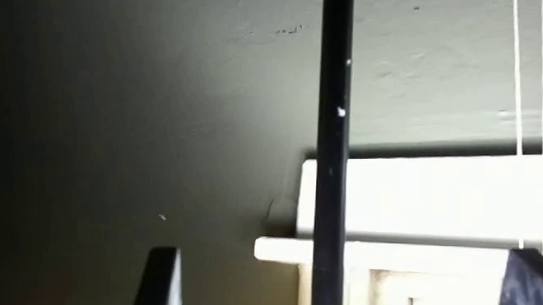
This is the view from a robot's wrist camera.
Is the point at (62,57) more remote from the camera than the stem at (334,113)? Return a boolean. True
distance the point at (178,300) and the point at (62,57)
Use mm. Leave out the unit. 533
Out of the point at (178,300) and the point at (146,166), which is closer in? point at (178,300)
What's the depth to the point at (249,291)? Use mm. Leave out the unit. 510
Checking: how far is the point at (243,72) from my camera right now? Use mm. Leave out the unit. 525
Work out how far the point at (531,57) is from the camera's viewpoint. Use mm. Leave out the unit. 416
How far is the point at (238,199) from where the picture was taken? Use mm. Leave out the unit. 524
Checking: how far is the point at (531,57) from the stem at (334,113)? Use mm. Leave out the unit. 252
